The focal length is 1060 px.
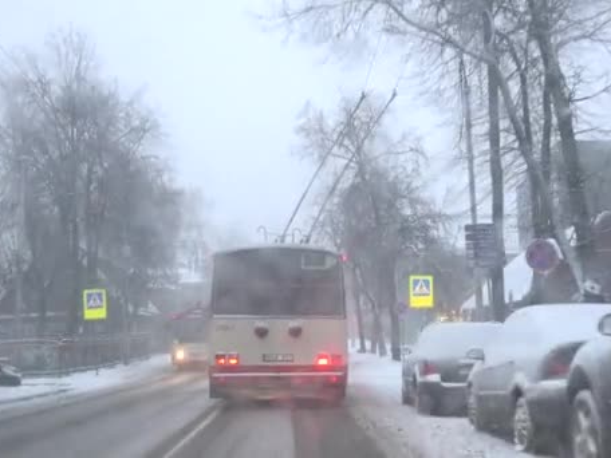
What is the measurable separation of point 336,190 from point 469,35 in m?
26.1

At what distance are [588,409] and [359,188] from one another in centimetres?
3713

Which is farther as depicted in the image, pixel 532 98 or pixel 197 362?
pixel 197 362

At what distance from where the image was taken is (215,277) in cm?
1943

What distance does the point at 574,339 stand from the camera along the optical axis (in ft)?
33.7

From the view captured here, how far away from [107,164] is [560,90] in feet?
104

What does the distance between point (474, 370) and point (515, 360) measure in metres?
2.26

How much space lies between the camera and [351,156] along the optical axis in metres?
39.5

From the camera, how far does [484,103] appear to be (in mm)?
21412

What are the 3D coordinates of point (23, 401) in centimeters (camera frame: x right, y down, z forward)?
(-669, 409, 2545)

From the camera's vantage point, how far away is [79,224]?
47.1 m

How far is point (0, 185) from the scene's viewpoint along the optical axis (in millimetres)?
40790

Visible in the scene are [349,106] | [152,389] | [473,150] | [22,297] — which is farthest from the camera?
[22,297]

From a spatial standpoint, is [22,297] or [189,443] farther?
[22,297]

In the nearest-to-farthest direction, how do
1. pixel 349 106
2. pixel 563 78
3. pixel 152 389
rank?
pixel 563 78
pixel 152 389
pixel 349 106

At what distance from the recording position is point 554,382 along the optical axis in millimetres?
9926

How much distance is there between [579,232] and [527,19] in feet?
12.5

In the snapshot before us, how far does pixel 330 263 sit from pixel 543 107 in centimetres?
485

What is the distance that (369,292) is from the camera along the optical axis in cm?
5487

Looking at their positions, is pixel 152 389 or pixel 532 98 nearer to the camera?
pixel 532 98

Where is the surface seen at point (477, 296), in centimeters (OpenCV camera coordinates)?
(524, 206, 3225)

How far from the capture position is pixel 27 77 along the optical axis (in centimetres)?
4111

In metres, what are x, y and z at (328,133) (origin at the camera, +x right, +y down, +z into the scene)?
(1.03, -4.19, 46.58)
